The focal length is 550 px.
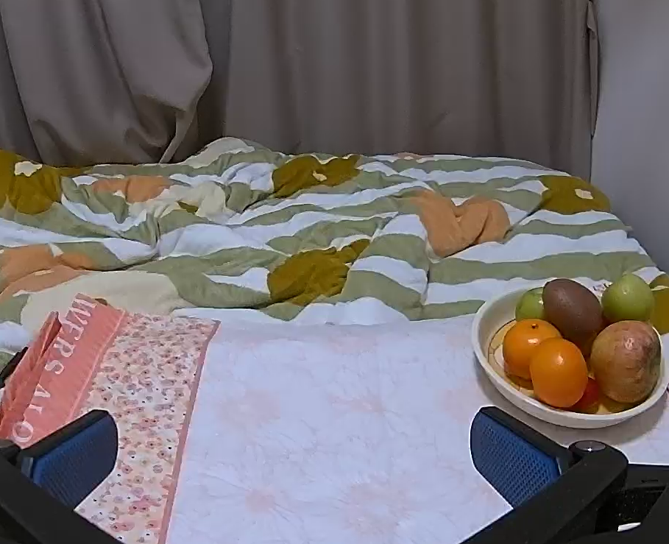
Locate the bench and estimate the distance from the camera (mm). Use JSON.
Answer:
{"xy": [327, 439], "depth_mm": 438}

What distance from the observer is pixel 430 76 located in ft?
4.995

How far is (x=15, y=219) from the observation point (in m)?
1.071

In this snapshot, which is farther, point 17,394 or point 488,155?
point 488,155

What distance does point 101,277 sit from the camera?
93.2 cm

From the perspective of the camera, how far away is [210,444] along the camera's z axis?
0.433 meters

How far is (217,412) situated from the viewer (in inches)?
18.35

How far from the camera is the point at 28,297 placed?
88.3cm

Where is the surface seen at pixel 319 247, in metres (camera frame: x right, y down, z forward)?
(-0.030, -0.047, 1.070)

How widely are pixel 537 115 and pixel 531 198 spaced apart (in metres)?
0.516

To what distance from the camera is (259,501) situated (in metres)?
0.384

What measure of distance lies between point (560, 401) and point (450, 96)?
4.309 ft

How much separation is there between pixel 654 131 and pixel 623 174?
0.193 metres

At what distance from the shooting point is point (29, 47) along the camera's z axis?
1275 mm

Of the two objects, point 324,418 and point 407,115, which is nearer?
point 324,418

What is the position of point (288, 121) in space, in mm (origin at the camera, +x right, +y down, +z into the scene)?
(-135, -451, 1605)

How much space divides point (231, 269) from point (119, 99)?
2.527ft
